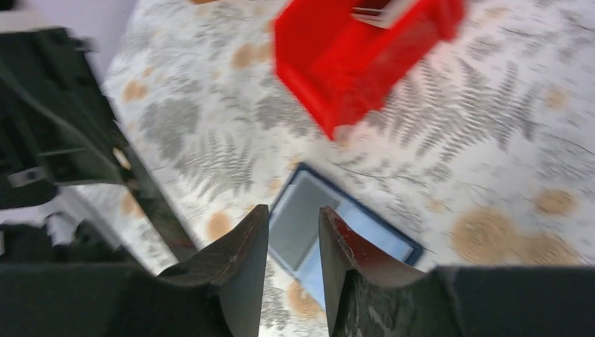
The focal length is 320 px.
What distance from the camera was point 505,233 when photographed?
0.808 ft

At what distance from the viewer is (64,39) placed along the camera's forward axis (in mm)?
217

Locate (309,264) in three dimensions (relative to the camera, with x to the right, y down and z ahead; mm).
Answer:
(12, 95, 315)

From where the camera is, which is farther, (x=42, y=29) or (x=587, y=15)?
(x=587, y=15)

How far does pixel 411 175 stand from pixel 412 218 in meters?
0.039

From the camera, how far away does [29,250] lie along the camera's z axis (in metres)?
0.416

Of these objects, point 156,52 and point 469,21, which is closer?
point 469,21

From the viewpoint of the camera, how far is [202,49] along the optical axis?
50.6cm

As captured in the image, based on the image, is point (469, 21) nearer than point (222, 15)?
Yes

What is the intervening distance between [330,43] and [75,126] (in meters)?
0.272

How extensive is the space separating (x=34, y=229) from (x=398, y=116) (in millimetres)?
501

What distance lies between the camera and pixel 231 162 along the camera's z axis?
41.7cm

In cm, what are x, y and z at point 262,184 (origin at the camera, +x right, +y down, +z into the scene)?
(-4.3, 1.9, 38.2)

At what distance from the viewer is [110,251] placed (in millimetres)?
507

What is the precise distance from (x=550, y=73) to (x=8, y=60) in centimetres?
38.4

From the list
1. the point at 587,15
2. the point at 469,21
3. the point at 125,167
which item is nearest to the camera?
the point at 125,167

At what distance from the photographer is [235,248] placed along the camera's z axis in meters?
0.092

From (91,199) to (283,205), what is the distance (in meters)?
0.441

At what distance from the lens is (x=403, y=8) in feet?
0.901

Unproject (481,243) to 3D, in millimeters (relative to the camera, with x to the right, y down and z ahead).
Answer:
(147, 60, 253)

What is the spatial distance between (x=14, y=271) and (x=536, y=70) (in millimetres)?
332

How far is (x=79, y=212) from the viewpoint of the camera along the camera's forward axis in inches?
23.05

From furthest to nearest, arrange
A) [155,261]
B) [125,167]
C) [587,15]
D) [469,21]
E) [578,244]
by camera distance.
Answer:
[155,261] > [469,21] > [587,15] > [578,244] > [125,167]
